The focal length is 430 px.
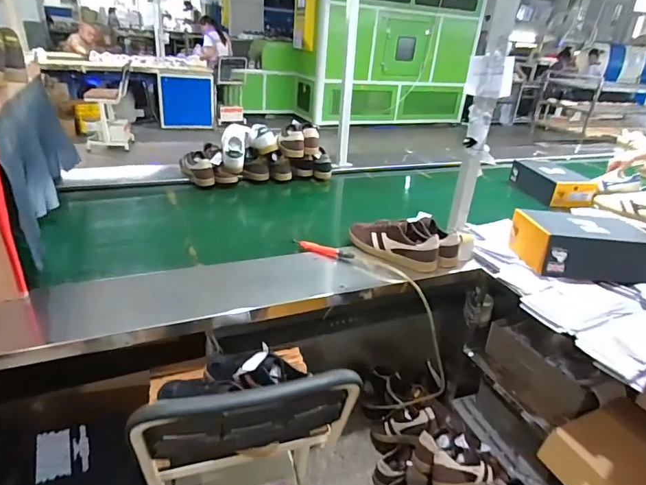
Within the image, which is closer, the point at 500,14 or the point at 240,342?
the point at 500,14

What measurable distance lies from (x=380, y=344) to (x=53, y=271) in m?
1.34

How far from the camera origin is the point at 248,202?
1.86 metres

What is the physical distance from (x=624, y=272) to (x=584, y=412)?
0.40 m

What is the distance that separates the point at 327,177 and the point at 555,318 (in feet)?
3.80

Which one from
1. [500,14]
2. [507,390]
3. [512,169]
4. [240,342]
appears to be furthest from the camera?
[512,169]

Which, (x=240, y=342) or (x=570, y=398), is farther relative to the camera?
(x=240, y=342)

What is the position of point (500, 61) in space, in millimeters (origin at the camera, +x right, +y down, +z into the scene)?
(463, -473, 1125)

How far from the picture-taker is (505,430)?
139.3 centimetres

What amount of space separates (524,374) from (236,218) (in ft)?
4.10

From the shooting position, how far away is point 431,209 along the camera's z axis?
6.268ft

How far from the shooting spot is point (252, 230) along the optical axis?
76.12 inches

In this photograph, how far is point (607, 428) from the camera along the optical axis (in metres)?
1.09

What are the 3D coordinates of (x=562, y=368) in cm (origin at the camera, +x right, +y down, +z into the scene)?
(68.2, 35.9, 121.1)

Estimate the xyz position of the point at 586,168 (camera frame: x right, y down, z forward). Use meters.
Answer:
(1.452, -0.408, 2.361)

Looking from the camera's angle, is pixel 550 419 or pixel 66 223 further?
pixel 66 223

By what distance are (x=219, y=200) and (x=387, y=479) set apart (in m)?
1.21

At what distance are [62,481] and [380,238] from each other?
0.96 meters

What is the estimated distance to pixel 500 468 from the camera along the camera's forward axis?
132.0 centimetres

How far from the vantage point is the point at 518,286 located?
120.4 centimetres

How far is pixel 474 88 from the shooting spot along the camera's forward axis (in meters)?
1.19

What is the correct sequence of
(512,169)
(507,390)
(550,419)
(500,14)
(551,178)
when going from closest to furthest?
(500,14), (550,419), (507,390), (551,178), (512,169)

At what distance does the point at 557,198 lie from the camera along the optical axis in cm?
188.5
